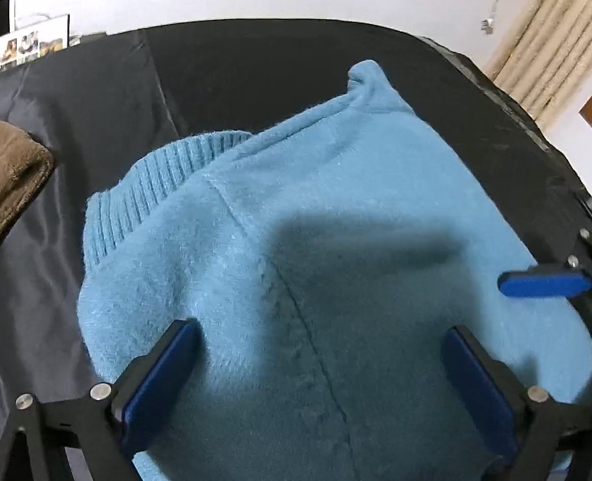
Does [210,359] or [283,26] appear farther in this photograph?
[283,26]

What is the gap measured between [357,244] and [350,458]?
0.081 metres

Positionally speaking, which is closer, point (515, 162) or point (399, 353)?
point (399, 353)

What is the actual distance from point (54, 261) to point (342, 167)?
17.9 cm

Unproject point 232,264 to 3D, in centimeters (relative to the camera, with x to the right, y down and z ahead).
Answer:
(-2.3, 0.9, 11.1)

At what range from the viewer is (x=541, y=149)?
0.410 meters

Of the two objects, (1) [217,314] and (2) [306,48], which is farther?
(2) [306,48]

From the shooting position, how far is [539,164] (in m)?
0.375

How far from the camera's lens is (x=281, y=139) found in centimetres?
15.4

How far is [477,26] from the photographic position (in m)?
0.848

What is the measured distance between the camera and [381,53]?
1.426 ft

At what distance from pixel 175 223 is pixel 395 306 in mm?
90

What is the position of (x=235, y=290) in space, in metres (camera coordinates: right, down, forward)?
(-0.021, 0.017, 0.107)

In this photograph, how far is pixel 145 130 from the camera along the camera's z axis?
225 mm

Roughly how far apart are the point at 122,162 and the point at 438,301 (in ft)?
0.726

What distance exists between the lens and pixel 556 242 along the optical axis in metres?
0.283

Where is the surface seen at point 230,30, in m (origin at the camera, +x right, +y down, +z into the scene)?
(-0.098, -0.294, 0.365)

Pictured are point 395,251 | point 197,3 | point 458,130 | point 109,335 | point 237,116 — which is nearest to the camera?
point 109,335

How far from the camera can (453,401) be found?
0.096 meters

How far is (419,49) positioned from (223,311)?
0.626 m

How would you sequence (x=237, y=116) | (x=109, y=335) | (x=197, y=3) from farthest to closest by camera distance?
(x=197, y=3) → (x=237, y=116) → (x=109, y=335)

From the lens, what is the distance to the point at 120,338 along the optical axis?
3.73 inches

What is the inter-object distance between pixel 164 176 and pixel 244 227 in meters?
0.052
